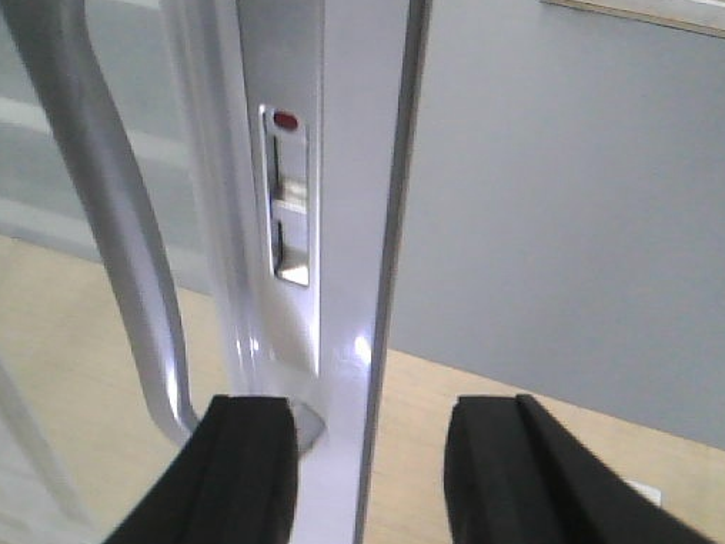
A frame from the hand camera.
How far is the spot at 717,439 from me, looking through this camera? 1.27 m
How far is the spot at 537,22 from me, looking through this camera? 2.23 m
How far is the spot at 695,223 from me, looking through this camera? 1.64 m
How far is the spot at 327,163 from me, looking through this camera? 0.28 m
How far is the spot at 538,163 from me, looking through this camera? 1.77 m
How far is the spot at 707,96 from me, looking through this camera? 1.98 m
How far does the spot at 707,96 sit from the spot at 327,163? 2.01 m
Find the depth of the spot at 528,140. 1.83 m
